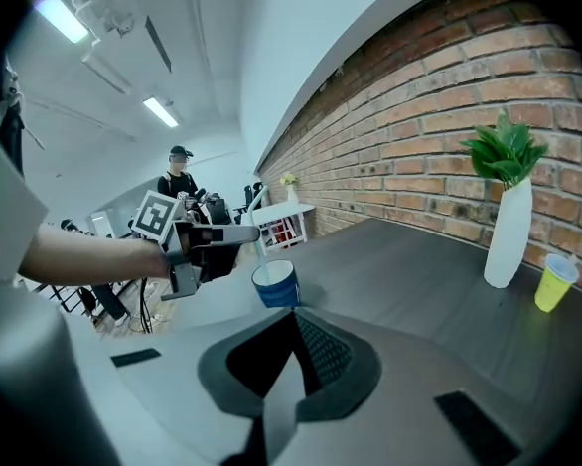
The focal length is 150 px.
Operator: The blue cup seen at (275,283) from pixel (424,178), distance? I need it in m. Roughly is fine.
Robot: 0.5 m
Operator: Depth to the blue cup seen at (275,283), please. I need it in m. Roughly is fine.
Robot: 0.2 m
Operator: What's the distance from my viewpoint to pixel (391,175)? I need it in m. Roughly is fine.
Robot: 0.5 m
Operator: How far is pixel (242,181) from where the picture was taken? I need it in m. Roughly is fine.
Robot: 3.9 m
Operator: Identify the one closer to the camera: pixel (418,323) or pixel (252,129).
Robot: pixel (418,323)
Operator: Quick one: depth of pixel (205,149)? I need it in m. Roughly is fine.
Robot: 3.4 m
